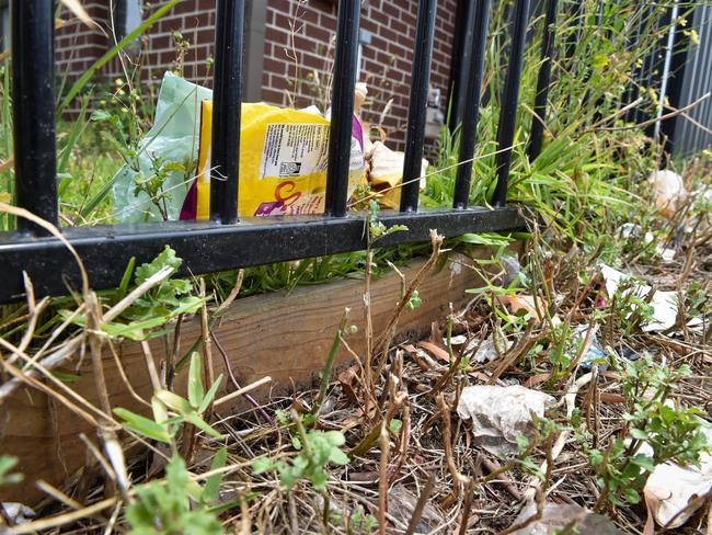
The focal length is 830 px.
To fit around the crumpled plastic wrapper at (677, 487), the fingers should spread 3 in.
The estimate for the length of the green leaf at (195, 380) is 1 in.
